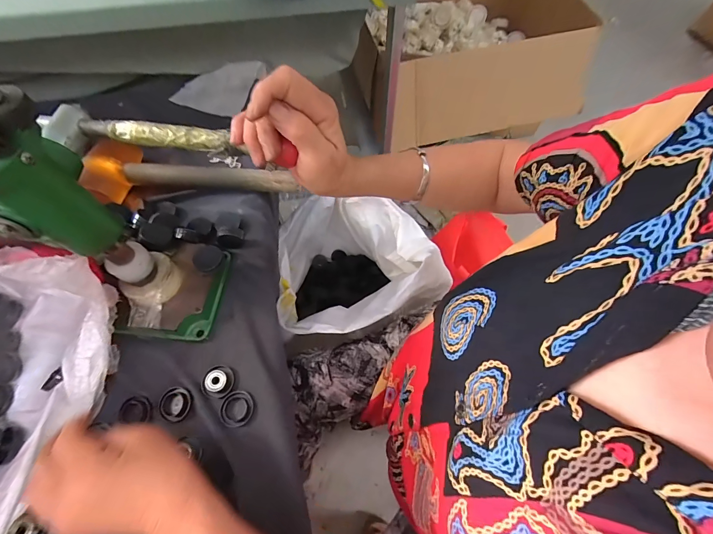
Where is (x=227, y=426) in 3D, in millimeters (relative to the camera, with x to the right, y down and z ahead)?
(-132, 164, 337)

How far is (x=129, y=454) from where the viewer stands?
25.2 cm

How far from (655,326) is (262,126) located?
0.905 feet

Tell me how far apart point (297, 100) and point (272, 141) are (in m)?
0.04

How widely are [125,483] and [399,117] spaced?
1.10 metres

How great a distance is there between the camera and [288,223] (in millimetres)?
656

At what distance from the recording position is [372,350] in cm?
46.8

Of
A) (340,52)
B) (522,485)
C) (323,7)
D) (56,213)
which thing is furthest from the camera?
(340,52)

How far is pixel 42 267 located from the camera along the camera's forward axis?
29.5cm

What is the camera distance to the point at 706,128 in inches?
7.61

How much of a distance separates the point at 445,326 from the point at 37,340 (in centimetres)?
44.1

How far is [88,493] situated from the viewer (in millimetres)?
230

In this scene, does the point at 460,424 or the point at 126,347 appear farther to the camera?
the point at 126,347

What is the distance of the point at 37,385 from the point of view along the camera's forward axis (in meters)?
0.35

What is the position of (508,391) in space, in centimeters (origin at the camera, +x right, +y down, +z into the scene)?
(10.6, 8.7, 23.0)

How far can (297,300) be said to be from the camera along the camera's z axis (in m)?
0.69

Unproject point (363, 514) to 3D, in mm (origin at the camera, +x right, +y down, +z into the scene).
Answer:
(15, 527, 701)

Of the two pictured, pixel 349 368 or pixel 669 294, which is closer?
pixel 669 294

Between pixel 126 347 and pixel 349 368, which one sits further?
pixel 349 368

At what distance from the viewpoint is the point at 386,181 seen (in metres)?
0.34

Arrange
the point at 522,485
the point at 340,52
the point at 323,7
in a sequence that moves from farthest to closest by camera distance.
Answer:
the point at 340,52 → the point at 323,7 → the point at 522,485

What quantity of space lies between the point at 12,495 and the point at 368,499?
2.051 ft

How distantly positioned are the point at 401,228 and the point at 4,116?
504 millimetres
